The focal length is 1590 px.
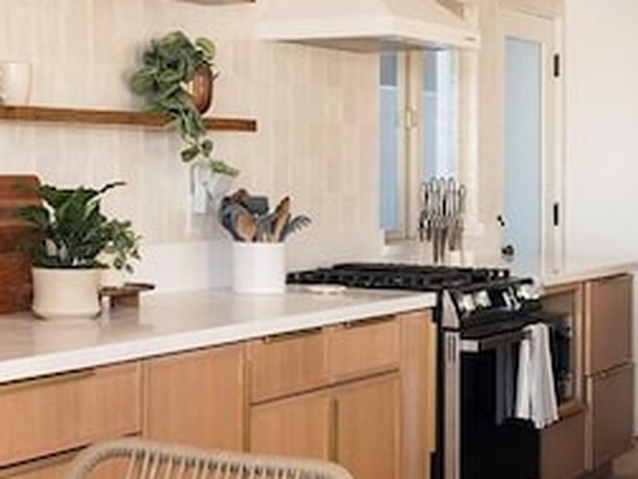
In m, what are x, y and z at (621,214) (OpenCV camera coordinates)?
(1.45, -0.12, 7.73)

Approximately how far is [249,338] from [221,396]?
7.6 inches

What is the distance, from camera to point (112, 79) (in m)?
4.50

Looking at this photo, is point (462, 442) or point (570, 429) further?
point (570, 429)

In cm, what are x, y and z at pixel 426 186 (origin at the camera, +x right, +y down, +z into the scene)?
(43, -22, 646)

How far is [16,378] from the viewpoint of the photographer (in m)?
3.16

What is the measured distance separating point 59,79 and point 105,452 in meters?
2.25

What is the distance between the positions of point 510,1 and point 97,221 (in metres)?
3.70

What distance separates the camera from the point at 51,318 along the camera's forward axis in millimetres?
3897

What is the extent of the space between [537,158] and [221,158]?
293 centimetres

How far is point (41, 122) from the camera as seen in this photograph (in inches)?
161

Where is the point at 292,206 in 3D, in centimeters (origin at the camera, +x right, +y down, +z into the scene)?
(-9, -11, 547)

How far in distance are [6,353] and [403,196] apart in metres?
3.30

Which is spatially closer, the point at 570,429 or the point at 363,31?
the point at 363,31

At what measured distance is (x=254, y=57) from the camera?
5.23m

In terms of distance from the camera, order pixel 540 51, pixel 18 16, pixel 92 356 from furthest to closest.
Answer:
1. pixel 540 51
2. pixel 18 16
3. pixel 92 356

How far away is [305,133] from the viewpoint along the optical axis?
5532mm

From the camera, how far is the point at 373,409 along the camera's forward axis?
4664 mm

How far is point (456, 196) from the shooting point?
6.24m

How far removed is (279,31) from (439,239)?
3.79 ft

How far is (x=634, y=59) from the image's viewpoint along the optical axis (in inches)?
302

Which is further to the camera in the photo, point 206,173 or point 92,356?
point 206,173

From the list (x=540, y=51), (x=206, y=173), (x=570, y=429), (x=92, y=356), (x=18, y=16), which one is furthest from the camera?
(x=540, y=51)
